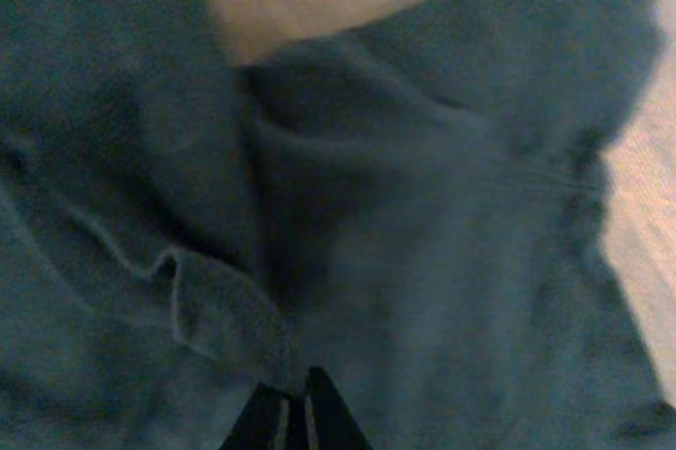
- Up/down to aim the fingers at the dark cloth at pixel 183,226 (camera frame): up
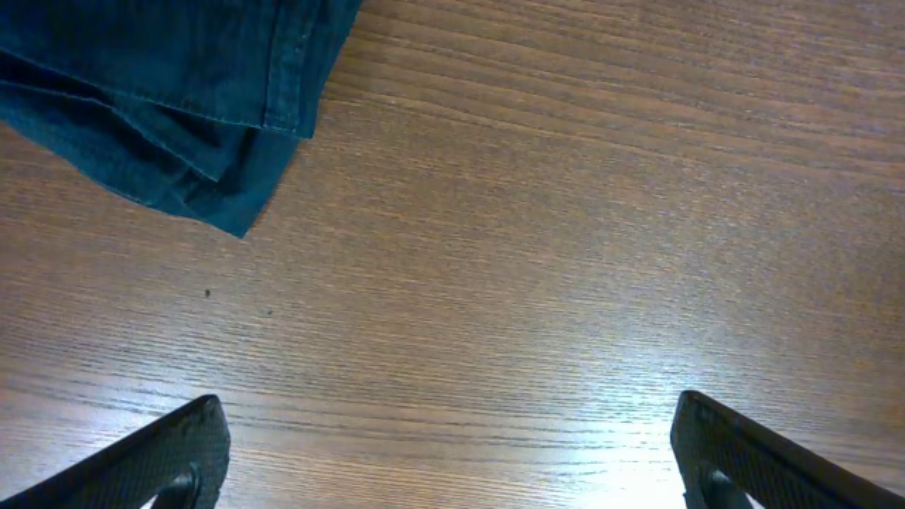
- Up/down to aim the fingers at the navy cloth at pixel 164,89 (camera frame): up
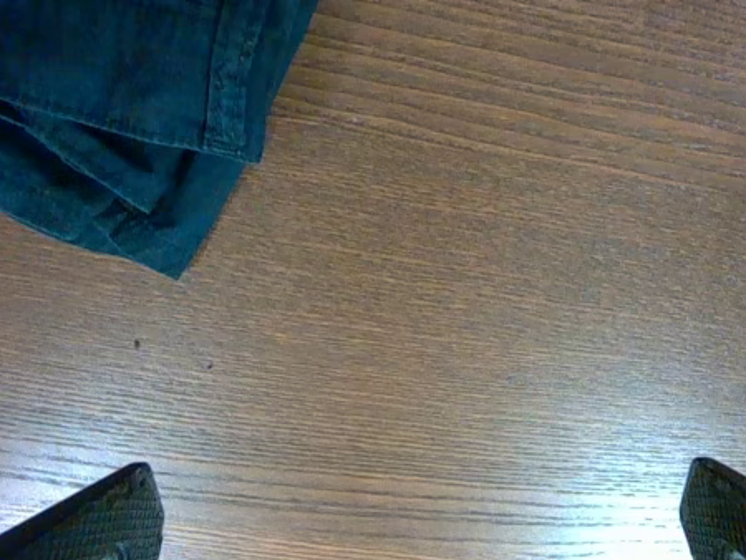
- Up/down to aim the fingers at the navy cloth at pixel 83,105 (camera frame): up
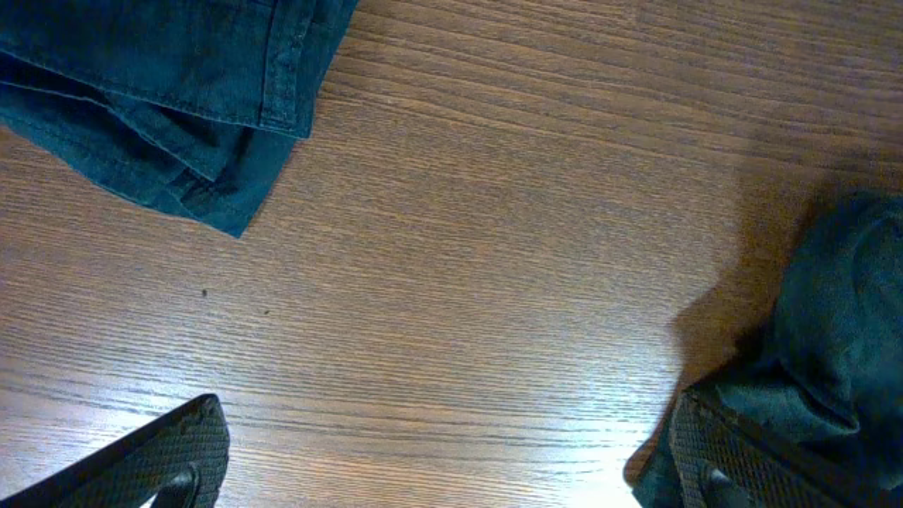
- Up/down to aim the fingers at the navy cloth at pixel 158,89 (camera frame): up
